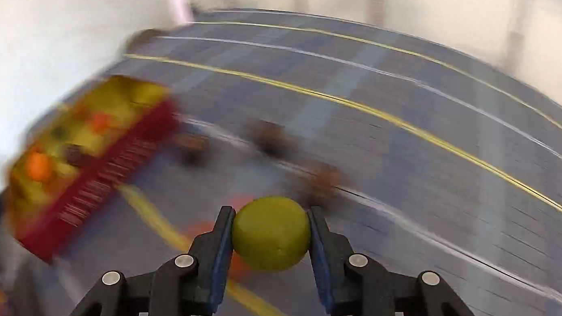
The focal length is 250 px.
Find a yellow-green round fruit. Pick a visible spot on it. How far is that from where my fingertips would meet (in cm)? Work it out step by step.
Where the fingertips would meet: pixel (272, 219), depth ≈ 12.9 cm
Yellow-green round fruit: pixel (271, 228), depth ≈ 9.7 cm
Ahead = object depth − fingertip depth = 9.7 − 12.9 = -3.2 cm
Right of the fingertips ≈ -0.1 cm
Down from the fingertips ≈ -0.5 cm
Distance = √(ahead² + right² + down²) = √((-3.2)² + (-0.1)² + (-0.5)²) = 3.2 cm
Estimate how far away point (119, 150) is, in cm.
20.6
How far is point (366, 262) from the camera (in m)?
0.075
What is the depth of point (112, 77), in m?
0.316
